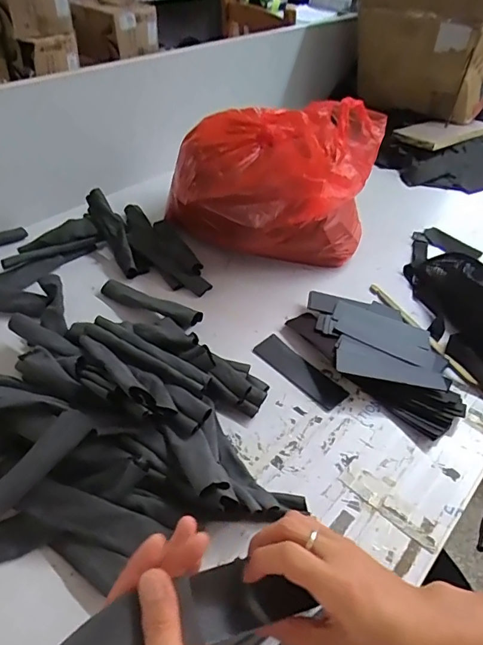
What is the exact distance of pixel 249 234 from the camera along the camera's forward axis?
770 millimetres

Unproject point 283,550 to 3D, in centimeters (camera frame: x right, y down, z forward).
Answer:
(2.9, 15.5, 31.3)

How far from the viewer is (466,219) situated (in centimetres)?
110.7

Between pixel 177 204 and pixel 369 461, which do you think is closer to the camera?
pixel 369 461

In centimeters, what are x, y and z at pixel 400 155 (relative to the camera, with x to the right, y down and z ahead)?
(41.5, -43.5, 119.8)

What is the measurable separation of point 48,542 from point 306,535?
29.3cm

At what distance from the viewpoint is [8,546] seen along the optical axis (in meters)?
0.469

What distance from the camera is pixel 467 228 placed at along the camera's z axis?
3.606 feet

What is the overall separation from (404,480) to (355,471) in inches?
2.34

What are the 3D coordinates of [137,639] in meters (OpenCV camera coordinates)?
(-0.063, 0.190, 0.276)

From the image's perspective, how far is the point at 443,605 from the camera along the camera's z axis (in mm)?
331

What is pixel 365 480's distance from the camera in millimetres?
562

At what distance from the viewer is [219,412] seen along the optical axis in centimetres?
61.8

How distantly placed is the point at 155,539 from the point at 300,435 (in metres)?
0.325

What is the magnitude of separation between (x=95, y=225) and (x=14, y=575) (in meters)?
0.576

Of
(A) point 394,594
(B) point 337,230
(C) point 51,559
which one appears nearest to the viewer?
(A) point 394,594

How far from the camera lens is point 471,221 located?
109.5 centimetres

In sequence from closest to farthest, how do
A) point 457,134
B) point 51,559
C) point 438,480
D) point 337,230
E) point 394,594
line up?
point 394,594, point 51,559, point 438,480, point 337,230, point 457,134

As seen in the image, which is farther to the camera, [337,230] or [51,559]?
[337,230]

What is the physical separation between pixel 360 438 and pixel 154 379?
0.280 metres

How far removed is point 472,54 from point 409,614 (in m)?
1.372

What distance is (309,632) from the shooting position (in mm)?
318
